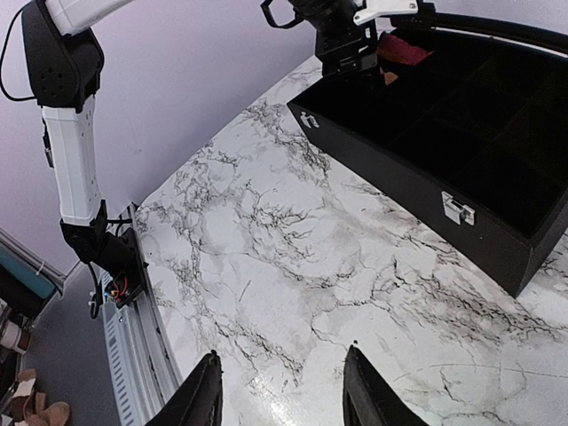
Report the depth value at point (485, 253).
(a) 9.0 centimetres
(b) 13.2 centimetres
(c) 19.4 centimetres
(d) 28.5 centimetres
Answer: (c)
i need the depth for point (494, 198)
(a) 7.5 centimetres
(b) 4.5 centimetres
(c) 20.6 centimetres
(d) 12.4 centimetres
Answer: (c)
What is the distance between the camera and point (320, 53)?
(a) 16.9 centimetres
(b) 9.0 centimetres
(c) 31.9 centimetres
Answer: (c)
